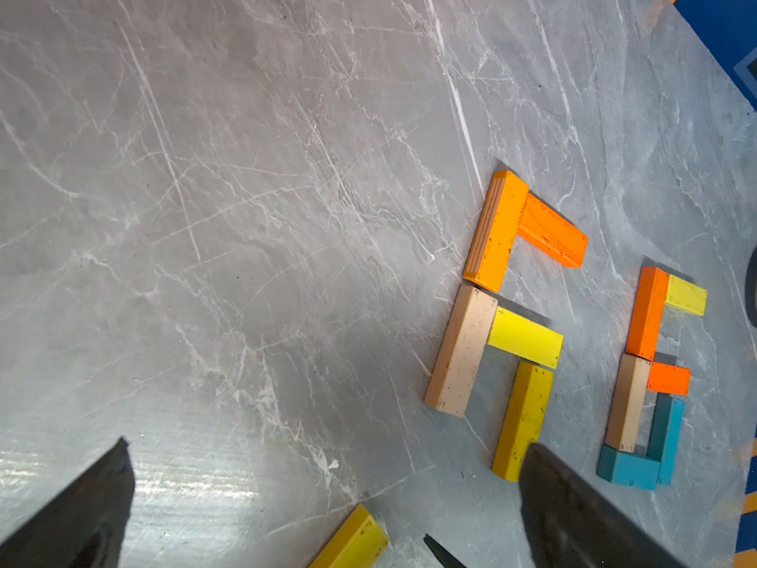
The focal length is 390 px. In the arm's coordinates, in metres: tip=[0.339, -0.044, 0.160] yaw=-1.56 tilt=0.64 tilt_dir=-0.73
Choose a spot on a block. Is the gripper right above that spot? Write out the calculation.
Block: pixel (529, 398)
Where the gripper would land: (216, 338)
Error right in the picture ~ 0.252 m
Error up in the picture ~ -0.072 m
Picture right, in the arm's axes = (cos(yaw), sin(yaw)) = (cos(-1.56), sin(-1.56)) = (0.011, -1.000)
Picture up, in the arm's axes = (-sin(yaw), cos(yaw)) = (1.000, 0.011)
Move = error right * picture right + error up * picture up = 0.252 * (0.011, -1.000) + (-0.072) * (1.000, 0.011) = (-0.069, -0.253) m
Target = tip + move = (0.339, -0.044) + (-0.069, -0.253) = (0.270, -0.297) m
Distance to move = sqrt((-0.069)**2 + (-0.253)**2) = 0.262 m
Lined up (within 0.02 m)? 0.262 >= 0.02, so no
